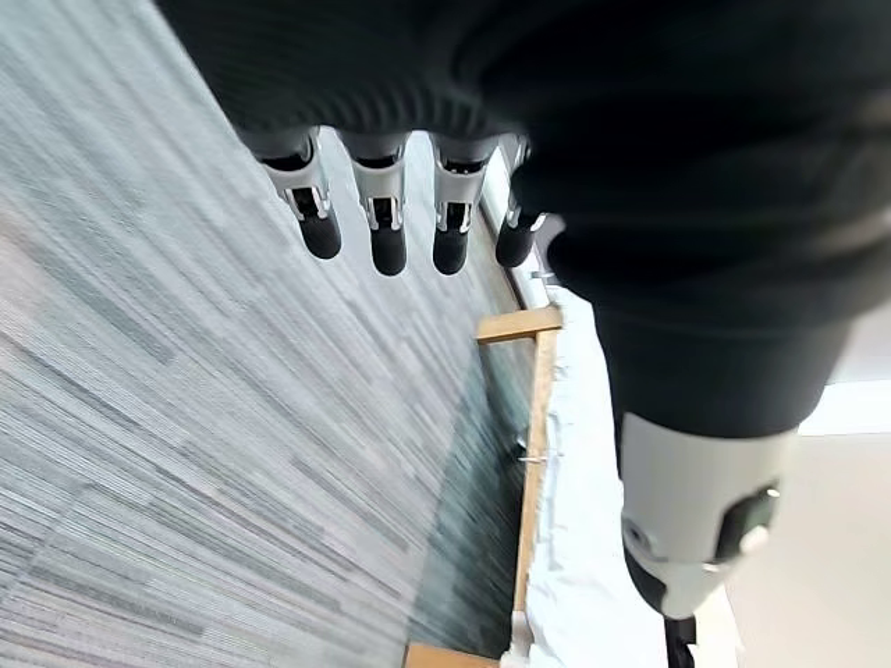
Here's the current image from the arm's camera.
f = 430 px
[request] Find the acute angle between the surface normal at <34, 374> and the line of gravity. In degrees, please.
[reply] 0°.
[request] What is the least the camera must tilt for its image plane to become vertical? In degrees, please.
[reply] 29°.
